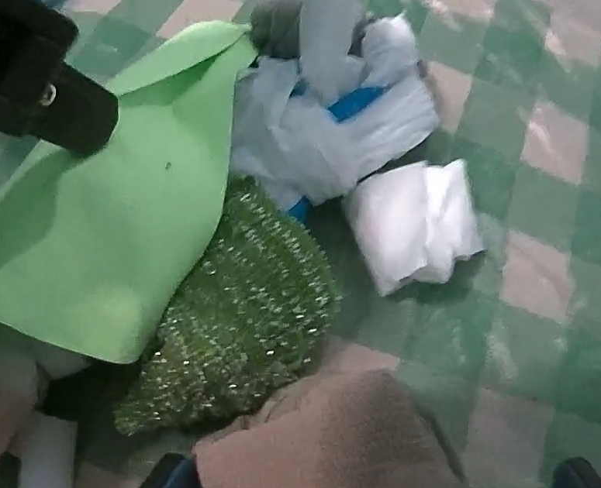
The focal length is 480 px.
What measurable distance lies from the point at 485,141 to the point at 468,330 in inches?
3.31

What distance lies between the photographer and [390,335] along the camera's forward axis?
15.9cm

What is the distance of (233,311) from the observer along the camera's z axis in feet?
0.416

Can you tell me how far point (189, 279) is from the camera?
13.3cm

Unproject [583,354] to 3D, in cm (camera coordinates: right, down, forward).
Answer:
(10.7, 3.9, 15.5)

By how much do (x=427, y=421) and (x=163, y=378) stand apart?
0.285 feet

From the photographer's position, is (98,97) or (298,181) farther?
(298,181)

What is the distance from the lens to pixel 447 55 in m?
0.206

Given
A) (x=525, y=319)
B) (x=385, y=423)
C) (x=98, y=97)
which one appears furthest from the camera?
(x=525, y=319)

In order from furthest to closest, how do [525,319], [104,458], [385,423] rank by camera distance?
1. [525,319]
2. [104,458]
3. [385,423]

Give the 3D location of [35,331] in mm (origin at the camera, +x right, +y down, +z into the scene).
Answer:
(-64, 18, 101)

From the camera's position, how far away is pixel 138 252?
12.2 centimetres

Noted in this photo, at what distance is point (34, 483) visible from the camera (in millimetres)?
120

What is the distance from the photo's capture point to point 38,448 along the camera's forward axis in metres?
0.122

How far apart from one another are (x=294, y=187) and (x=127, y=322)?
2.71 inches

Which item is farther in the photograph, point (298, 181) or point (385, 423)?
point (298, 181)

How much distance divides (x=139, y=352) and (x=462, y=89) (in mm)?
170

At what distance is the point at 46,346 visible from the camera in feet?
0.384

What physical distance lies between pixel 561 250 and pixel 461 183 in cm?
5.6

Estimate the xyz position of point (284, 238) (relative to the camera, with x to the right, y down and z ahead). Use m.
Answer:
(-0.004, -0.002, 0.138)

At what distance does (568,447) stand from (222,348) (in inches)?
4.95

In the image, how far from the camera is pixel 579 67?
19.8 cm
